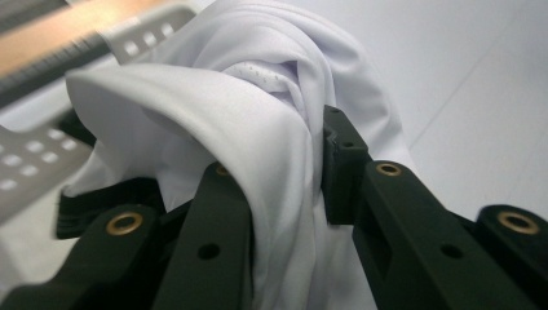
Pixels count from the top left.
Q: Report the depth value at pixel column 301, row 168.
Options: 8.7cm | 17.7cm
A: 8.7cm
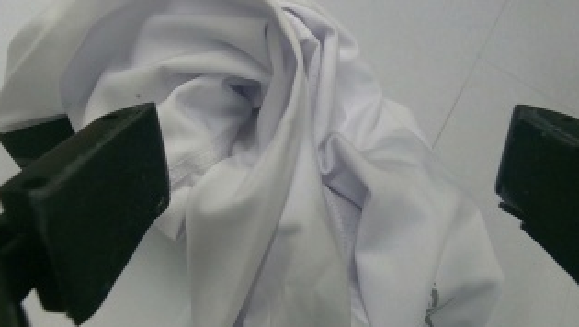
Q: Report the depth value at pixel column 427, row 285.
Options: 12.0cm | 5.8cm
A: 12.0cm
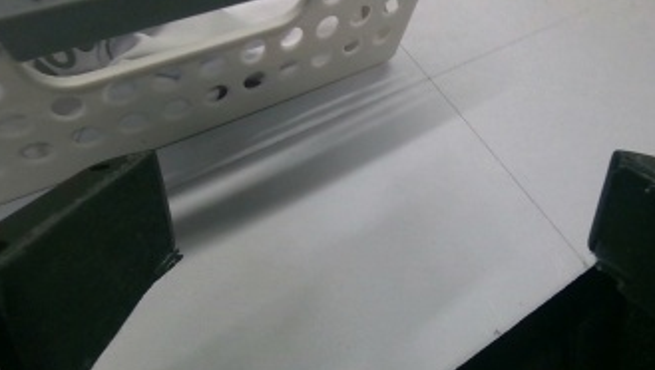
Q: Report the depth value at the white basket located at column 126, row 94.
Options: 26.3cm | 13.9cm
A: 13.9cm
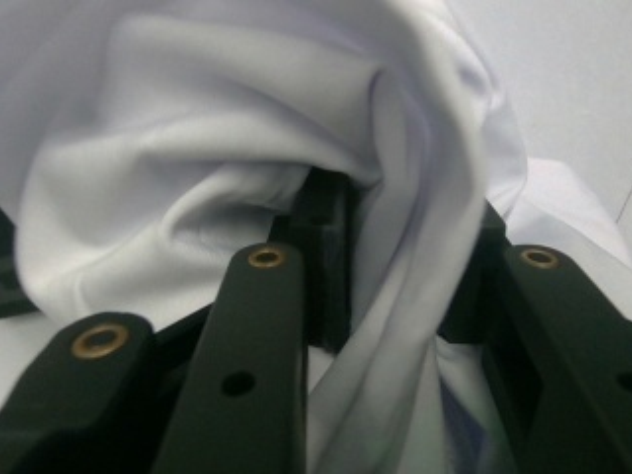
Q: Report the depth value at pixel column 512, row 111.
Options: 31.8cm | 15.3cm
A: 15.3cm
